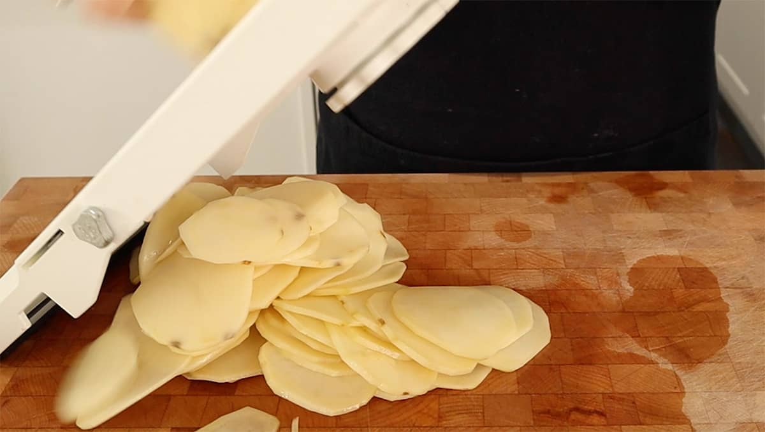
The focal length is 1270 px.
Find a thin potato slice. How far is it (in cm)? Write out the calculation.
Position in the image: (192, 302)
Opposite edges: (134, 313), (251, 291)
Size in pixels = sqrt((251 - 134)^2 + (313 - 291)^2) = 119 px
True size: about 7.5 cm
Distance from the camera = focal length * true size / size in pixels = 1270 * 7.5 / 119 = 80.0 cm
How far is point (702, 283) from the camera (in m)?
0.887
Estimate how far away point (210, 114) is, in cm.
68.9
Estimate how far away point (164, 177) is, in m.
0.716
